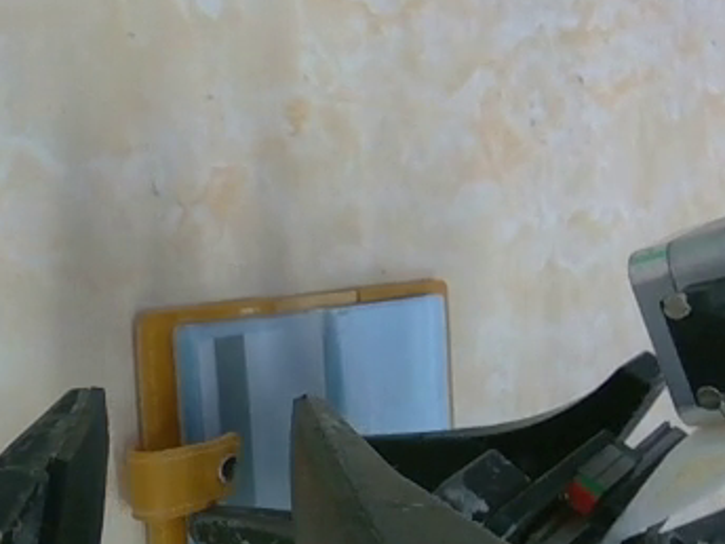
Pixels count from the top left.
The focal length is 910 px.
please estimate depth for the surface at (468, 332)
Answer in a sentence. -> The picture puts the surface at (468, 332) at a depth of 41.9 centimeters.
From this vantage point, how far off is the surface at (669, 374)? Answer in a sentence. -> Along the camera's viewing axis, the surface at (669, 374) is 20.8 centimeters out.
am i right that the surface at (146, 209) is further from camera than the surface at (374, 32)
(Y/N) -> N
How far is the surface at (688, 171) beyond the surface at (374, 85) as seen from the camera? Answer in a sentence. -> Measured from the camera, the surface at (688, 171) sits behind the surface at (374, 85) by 21.2 centimeters.
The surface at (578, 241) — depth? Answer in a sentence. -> The surface at (578, 241) is at a depth of 49.0 centimeters.
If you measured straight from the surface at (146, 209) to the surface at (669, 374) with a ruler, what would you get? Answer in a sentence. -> The estimated distance from the surface at (669, 374) to the surface at (146, 209) is 16.2 centimeters.
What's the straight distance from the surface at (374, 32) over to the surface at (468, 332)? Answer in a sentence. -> Measured point to point, the surface at (374, 32) and the surface at (468, 332) are 13.7 centimeters apart.
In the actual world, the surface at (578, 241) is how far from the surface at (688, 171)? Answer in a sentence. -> Going straight from the surface at (578, 241) to the surface at (688, 171) covers 13.3 centimeters.
